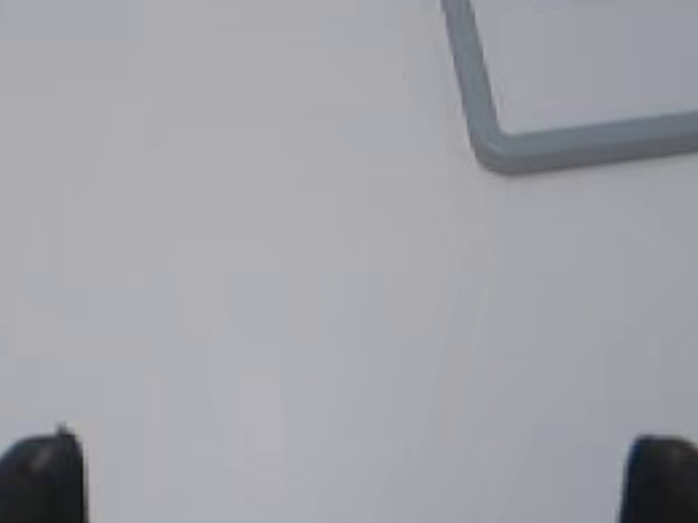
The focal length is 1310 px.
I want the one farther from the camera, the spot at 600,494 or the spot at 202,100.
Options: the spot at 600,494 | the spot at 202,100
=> the spot at 202,100
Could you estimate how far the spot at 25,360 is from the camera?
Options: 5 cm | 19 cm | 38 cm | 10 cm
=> 38 cm
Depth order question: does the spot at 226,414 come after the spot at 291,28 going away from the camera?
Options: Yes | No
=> No
